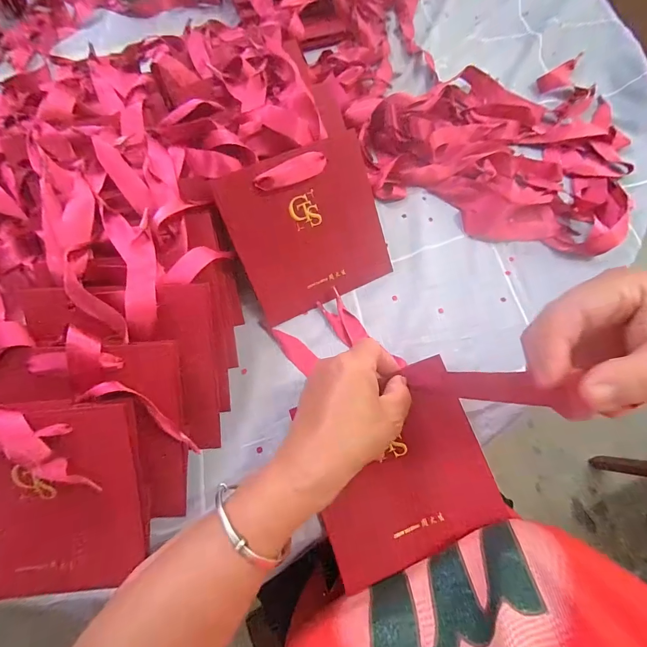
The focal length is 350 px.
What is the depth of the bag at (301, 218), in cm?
32.0
